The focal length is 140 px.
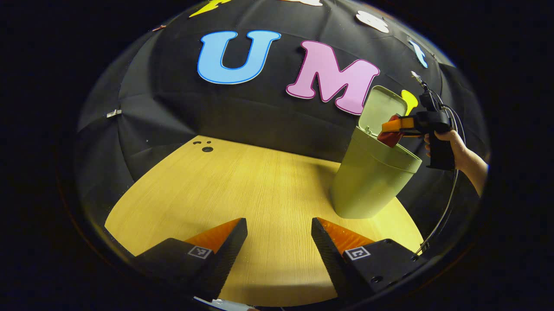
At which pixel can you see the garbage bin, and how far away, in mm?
[372,181], 294 mm

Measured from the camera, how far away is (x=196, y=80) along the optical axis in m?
0.431

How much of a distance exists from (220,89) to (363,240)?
2.126ft

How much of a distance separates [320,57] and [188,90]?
578mm

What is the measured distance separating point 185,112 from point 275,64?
48.0cm

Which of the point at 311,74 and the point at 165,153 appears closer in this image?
the point at 311,74

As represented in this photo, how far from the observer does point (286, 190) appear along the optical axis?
1.577 ft

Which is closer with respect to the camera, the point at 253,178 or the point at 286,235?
the point at 286,235

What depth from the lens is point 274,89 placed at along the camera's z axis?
0.482 m

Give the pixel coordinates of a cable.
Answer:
(448,203)

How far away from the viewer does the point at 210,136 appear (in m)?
0.657

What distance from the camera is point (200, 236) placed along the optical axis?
0.096 meters

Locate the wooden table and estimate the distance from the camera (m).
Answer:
(242, 185), 0.454 m

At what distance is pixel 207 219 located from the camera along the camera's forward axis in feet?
0.985

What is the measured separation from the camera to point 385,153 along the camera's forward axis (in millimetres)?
249

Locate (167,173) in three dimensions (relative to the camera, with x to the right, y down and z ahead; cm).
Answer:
(-40.9, 5.9, 39.7)

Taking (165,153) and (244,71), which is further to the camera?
(165,153)

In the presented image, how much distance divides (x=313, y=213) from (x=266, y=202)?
15.4 cm

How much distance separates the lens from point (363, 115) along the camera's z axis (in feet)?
1.246

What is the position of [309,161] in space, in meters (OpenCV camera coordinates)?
(0.168, 0.011, 0.718)

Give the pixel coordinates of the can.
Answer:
(389,136)
